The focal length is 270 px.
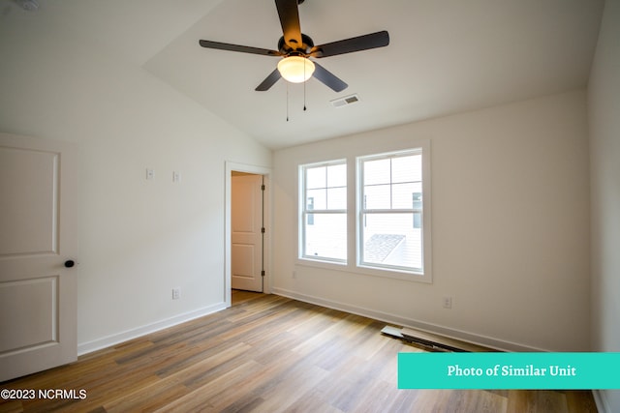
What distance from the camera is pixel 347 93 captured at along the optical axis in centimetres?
297

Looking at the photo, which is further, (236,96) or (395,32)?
(236,96)

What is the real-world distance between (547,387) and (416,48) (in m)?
2.97

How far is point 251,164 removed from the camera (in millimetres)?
4348

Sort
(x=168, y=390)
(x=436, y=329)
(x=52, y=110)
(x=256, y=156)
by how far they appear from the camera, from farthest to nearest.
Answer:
(x=256, y=156)
(x=436, y=329)
(x=52, y=110)
(x=168, y=390)

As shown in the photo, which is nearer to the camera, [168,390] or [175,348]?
[168,390]

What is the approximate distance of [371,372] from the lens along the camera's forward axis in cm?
235

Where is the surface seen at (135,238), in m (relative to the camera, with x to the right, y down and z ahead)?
(-2.01, 0.37, 3.07)

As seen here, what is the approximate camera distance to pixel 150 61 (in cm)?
303

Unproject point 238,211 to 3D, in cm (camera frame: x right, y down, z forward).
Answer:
(-132, 9, 495)

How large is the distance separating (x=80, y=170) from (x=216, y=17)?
1996mm

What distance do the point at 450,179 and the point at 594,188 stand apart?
3.70 feet

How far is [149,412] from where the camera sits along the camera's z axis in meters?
1.87

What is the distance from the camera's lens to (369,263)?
3.71m

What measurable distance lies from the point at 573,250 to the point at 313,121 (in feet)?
9.98

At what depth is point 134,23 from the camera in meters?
2.50

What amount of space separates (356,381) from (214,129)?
11.5 feet

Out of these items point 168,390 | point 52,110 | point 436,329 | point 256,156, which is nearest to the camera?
point 168,390

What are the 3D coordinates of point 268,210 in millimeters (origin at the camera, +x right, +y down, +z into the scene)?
(-719, 68, 4676)

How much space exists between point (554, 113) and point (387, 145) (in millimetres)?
1608

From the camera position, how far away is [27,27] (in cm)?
243

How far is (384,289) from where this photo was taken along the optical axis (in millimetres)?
3486

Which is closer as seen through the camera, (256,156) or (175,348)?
(175,348)
